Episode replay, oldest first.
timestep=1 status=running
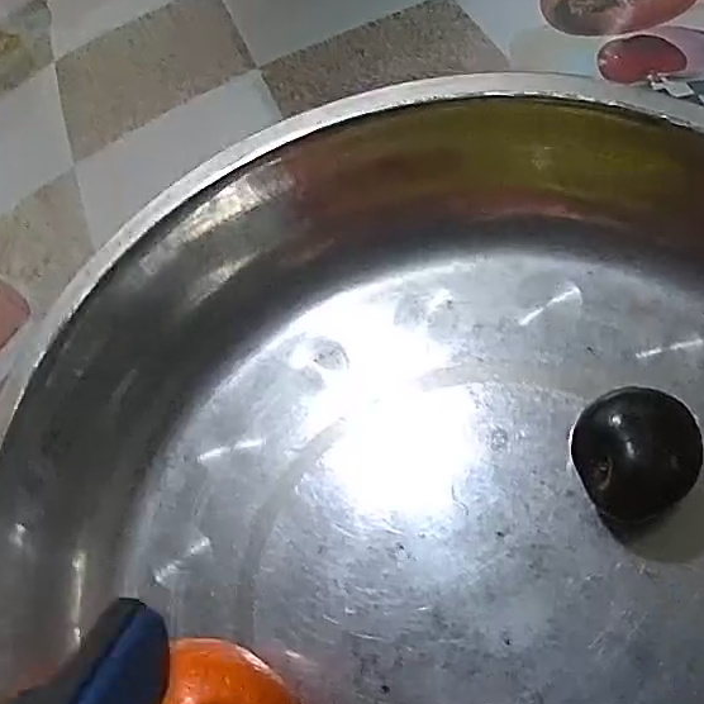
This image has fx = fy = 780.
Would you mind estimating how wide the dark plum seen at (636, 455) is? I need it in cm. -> About 2.7 cm, judging by the image.
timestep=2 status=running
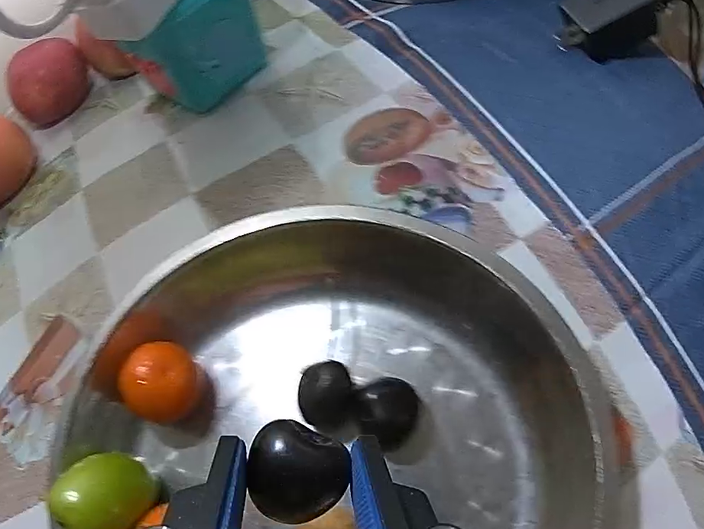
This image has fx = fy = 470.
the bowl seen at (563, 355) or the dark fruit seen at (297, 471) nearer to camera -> Looks like the dark fruit.
